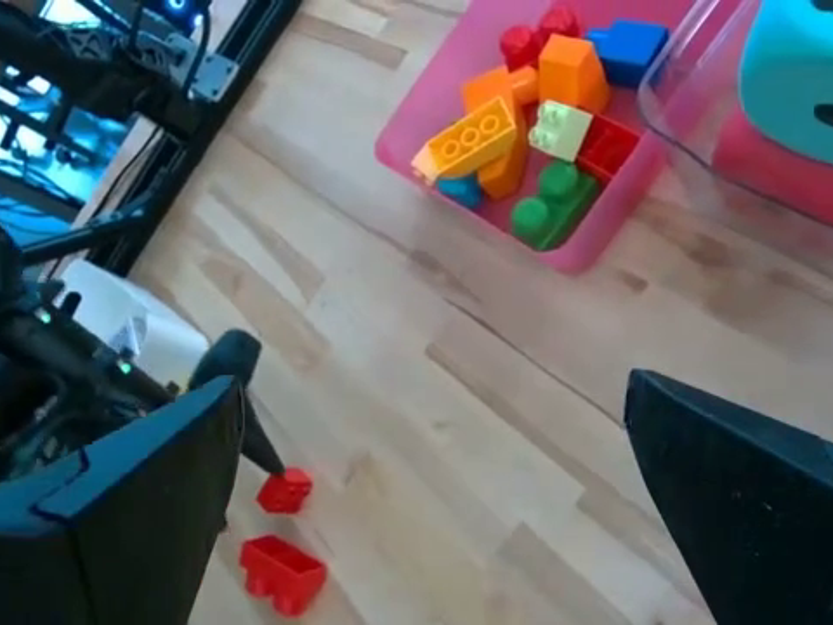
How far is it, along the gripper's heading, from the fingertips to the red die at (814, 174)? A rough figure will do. I'd say 18 cm.
